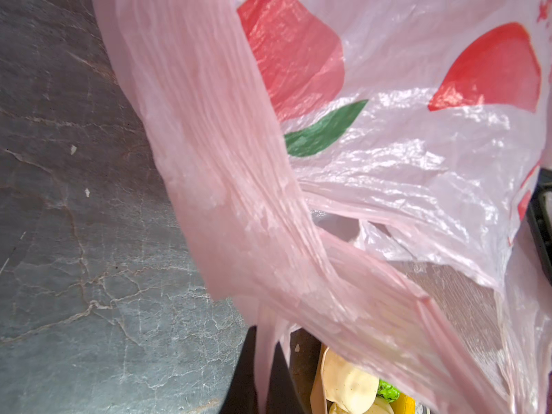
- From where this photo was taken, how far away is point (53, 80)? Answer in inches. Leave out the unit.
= 5.9
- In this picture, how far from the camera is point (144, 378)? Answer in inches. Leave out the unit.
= 6.6
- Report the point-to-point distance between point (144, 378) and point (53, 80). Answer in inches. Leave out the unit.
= 8.3
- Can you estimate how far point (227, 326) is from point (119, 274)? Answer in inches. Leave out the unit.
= 4.3
